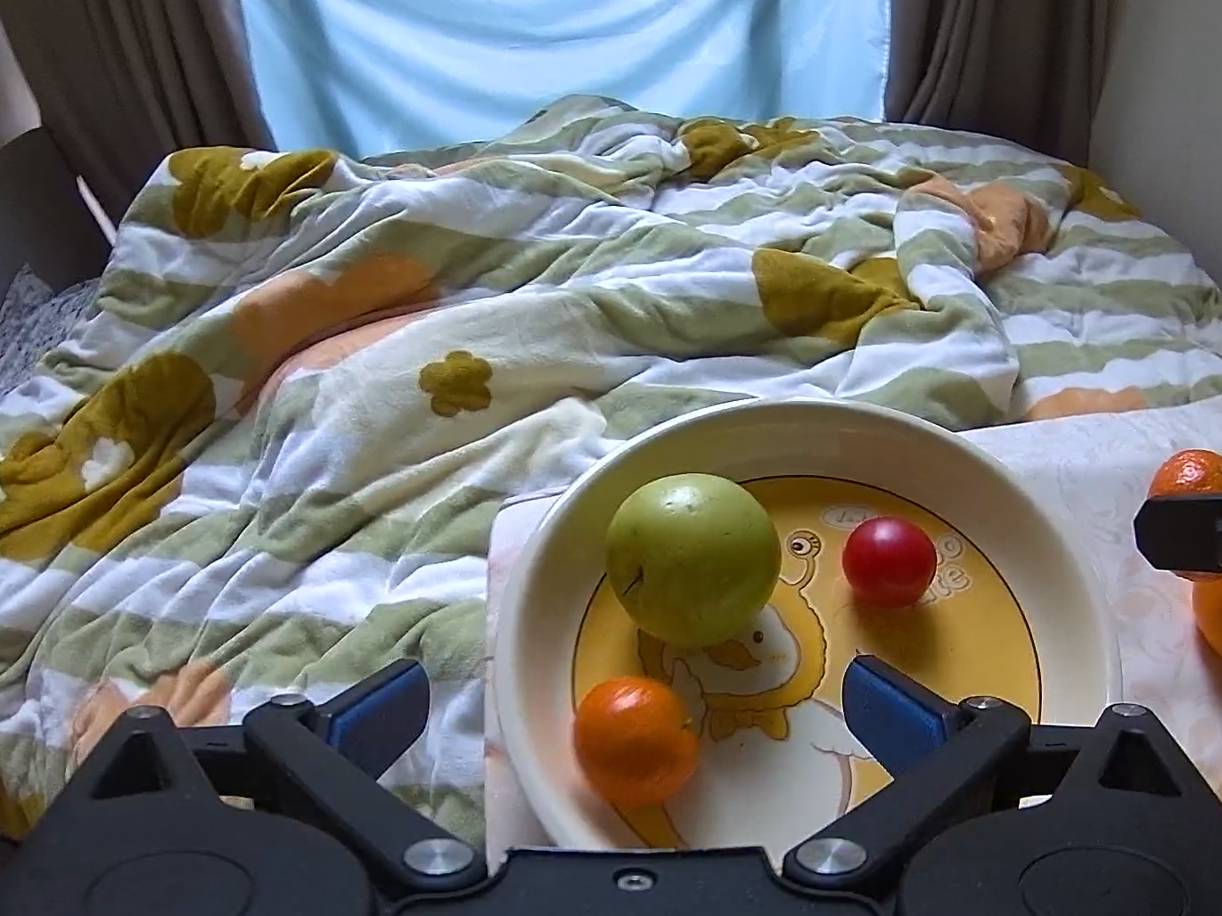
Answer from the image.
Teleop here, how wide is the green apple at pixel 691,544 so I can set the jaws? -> Around 5.2 cm across.
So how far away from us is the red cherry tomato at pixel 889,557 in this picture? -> Maybe 20.3 cm.
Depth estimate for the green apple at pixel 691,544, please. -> Depth: 18.7 cm.
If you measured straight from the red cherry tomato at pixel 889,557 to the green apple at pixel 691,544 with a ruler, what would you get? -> Close to 6.8 cm.
